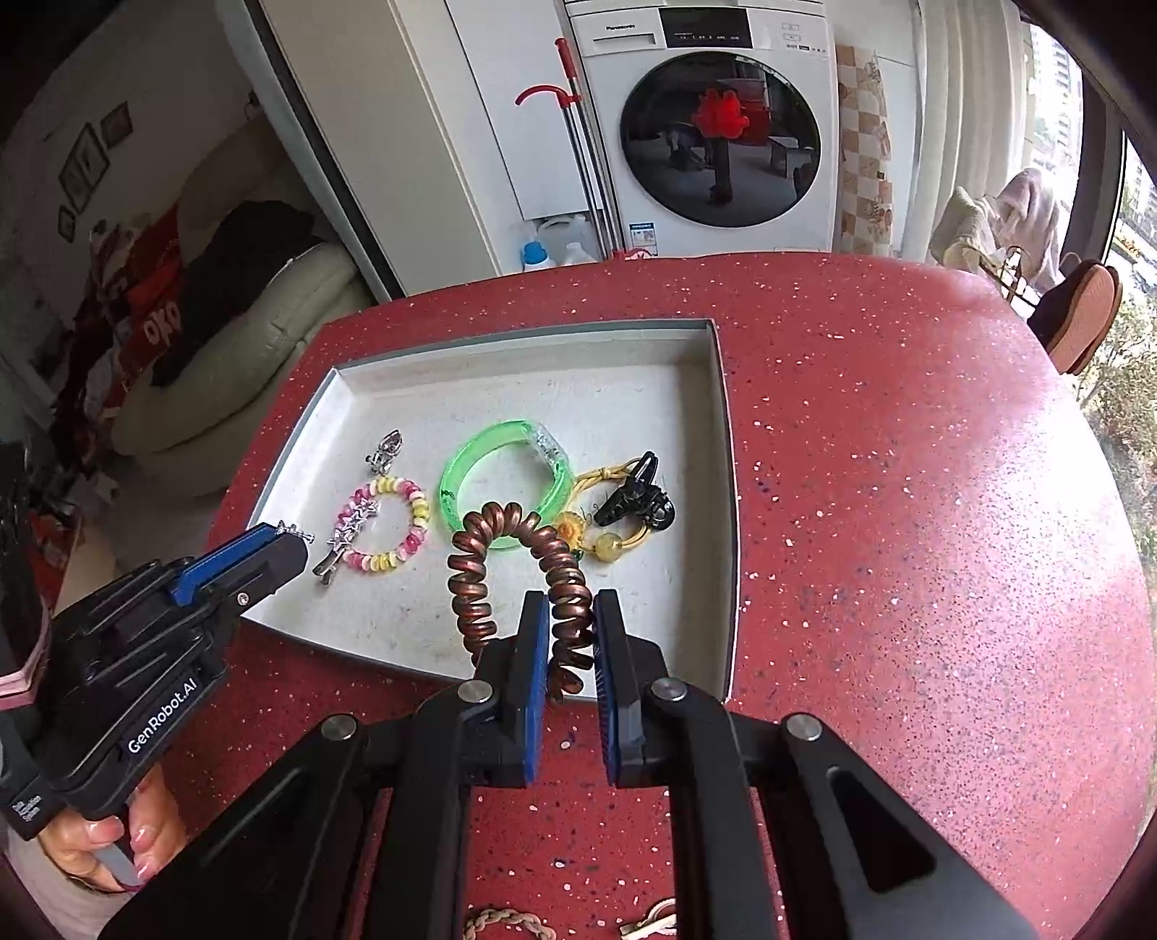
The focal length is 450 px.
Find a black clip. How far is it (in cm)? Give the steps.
Position in the image: (636, 497)
Endpoints: (621, 485), (670, 525)
Size in pixels = sqrt((670 - 621)**2 + (525 - 485)**2) = 63 px
True size ~ 3.0 cm
Distance from the camera = focal length * true size / size in pixels = 450 * 3.0 / 63 = 21.4 cm
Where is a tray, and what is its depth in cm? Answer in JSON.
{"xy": [616, 392], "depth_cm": 26.6}
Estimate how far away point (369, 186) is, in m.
0.710
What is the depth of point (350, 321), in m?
0.432
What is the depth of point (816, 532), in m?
0.192
